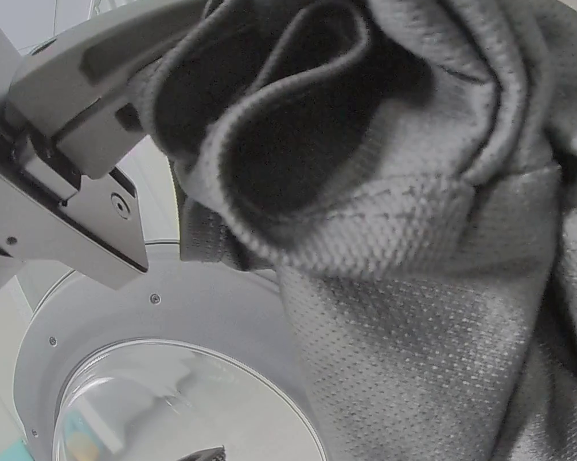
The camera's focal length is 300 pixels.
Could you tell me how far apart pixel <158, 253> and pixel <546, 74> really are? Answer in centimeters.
approx. 27.6 cm
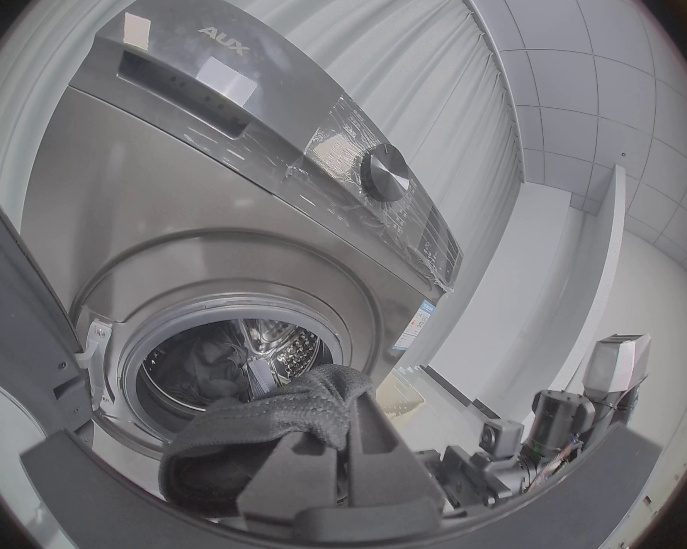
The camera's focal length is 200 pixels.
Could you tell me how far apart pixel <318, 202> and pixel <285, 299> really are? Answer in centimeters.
approx. 10.9 cm
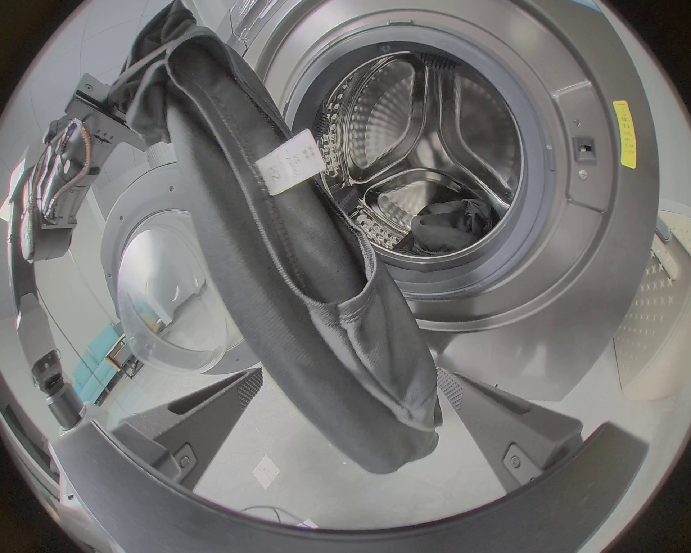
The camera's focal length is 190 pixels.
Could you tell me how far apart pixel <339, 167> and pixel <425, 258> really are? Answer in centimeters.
approx. 36.5 cm
